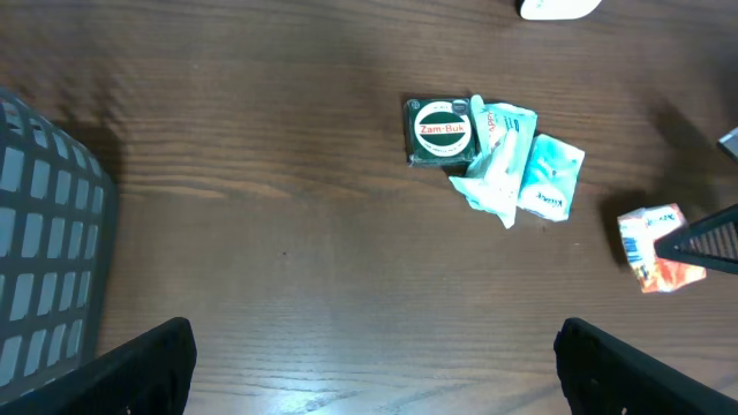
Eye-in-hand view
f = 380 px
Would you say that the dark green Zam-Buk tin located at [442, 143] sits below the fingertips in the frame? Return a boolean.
False
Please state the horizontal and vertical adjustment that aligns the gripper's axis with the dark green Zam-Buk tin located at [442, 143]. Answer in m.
Right: 0.068 m; down: 0.030 m
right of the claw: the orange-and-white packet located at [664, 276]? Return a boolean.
True
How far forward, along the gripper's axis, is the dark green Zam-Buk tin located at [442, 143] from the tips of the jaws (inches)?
11.0 in
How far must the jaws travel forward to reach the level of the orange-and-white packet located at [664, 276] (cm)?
21.3 cm
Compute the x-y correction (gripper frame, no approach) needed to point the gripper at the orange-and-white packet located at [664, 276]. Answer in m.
Right: 0.274 m; down: 0.137 m
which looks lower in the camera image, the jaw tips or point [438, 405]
Point [438, 405]
